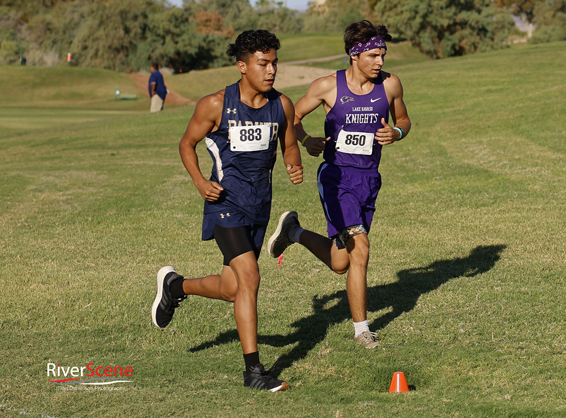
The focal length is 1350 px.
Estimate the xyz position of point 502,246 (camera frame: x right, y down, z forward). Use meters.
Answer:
(2.67, 0.46, 16.41)

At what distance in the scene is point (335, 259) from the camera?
1173 centimetres

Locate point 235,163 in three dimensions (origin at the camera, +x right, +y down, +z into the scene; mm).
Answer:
(-348, -332, 9875)

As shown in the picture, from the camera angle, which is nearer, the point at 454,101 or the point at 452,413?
the point at 452,413

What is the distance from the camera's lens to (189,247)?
1737 cm

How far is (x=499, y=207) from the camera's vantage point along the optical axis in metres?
20.6

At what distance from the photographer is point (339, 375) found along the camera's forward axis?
31.8ft

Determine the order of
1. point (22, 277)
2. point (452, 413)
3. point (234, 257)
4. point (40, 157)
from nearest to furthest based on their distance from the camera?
point (452, 413), point (234, 257), point (22, 277), point (40, 157)

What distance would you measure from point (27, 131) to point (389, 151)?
22314 millimetres

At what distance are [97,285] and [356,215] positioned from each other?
3.80 meters

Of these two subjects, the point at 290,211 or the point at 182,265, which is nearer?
the point at 290,211

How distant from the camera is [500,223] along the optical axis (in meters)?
18.7

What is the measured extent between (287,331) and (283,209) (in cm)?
1023

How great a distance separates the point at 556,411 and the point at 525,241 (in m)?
8.71

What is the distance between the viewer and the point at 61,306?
12719 millimetres

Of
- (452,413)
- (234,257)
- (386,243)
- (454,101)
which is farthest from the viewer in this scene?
(454,101)

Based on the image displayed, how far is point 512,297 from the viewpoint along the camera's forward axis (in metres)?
12.7

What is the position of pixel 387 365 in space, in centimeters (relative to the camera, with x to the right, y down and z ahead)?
(77, 115, 998)

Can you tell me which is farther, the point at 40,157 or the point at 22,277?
the point at 40,157

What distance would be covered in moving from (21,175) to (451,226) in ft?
44.7

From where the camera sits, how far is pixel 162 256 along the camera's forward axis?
16531 mm

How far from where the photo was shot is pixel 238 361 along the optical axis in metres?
10.2

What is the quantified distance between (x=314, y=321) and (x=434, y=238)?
573 cm
